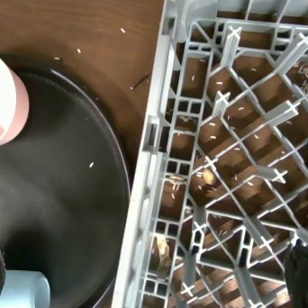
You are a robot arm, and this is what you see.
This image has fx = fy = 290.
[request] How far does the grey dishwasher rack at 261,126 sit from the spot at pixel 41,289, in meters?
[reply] I get 0.301 meters.
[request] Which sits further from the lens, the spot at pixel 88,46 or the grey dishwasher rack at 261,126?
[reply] Looks like the spot at pixel 88,46.
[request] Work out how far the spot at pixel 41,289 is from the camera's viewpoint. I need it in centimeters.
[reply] It's 32.9 centimeters away.
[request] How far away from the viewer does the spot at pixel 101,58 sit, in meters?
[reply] About 0.349 meters from the camera.
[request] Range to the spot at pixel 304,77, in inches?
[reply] Roughly 12.2 inches from the viewpoint.
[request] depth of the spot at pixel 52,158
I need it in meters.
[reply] Estimated at 0.355 meters.
